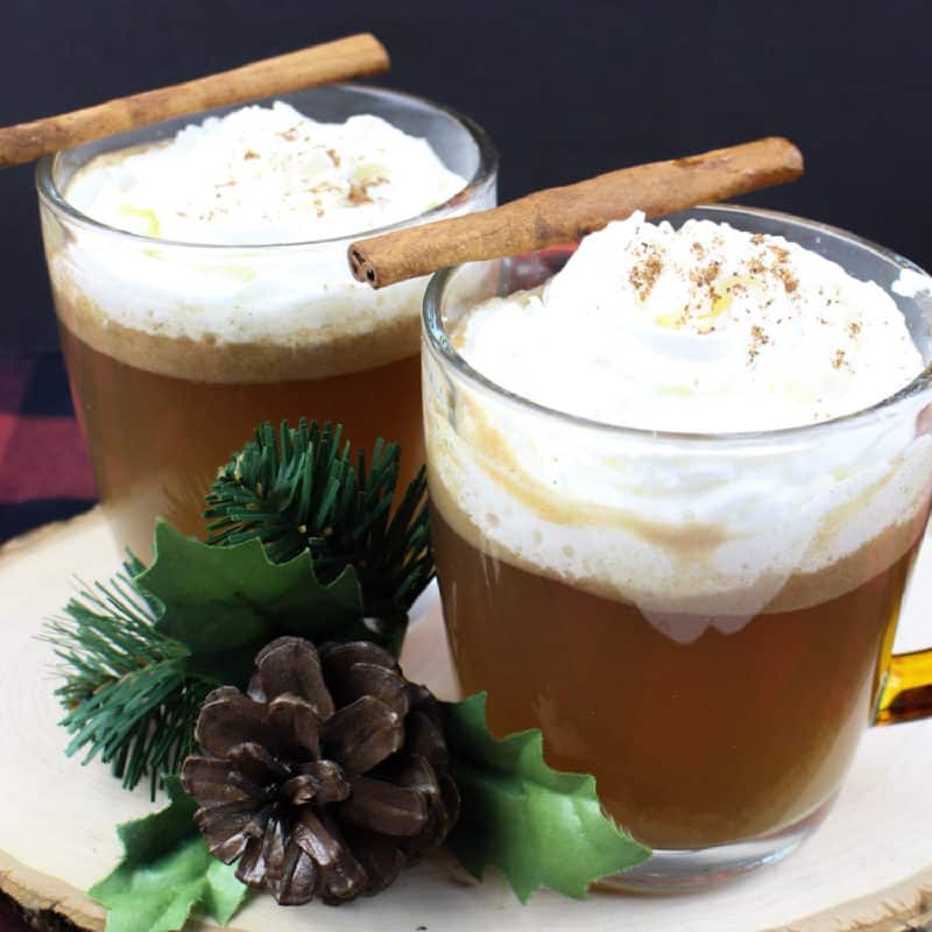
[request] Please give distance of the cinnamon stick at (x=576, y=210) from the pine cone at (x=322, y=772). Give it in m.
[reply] 0.109 m.
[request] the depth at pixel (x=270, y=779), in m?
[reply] 0.400 m.
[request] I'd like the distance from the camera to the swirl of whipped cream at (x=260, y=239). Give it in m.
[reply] 0.453 m.
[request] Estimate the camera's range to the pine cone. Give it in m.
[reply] 0.394 m.
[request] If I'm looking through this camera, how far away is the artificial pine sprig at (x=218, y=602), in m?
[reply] 0.413 m.
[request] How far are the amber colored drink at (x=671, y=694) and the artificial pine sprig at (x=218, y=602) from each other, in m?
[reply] 0.078 m.
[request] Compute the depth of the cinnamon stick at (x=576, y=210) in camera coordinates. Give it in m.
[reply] 0.428 m.
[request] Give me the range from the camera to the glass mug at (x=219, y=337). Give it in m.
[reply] 0.448 m.
